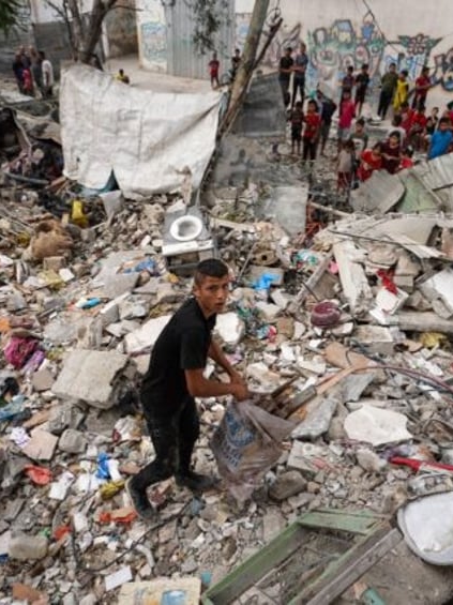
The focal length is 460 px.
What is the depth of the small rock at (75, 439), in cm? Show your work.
Opposite edges: (58, 441), (88, 441)
Physical size ≈ 24.7 cm
Size in the image = 88 - 58 = 30 px
Distance from the camera = focal length × physical size / size in the image = 460 × 24.7 / 30 = 378.7 cm
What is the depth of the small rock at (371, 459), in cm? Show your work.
Opposite edges: (356, 450), (384, 468)
Physical size ≈ 24.7 cm
Size in the image = √((384 - 356)² + (468 - 450)²) = 33 px
Distance from the camera = focal length × physical size / size in the image = 460 × 24.7 / 33 = 344.3 cm
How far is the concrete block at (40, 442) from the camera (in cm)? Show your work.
Opposite edges: (49, 431), (33, 460)
Physical size ≈ 26.5 cm
Size in the image = √((49 - 33)² + (460 - 431)²) = 33 px
Distance from the camera = focal length × physical size / size in the image = 460 × 26.5 / 33 = 369.4 cm
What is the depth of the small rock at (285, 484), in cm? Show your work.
Opposite edges: (268, 495), (304, 477)
Physical size ≈ 28.5 cm
Size in the image = √((304 - 268)² + (495 - 477)²) = 40 px
Distance from the camera = focal length × physical size / size in the image = 460 × 28.5 / 40 = 327.8 cm
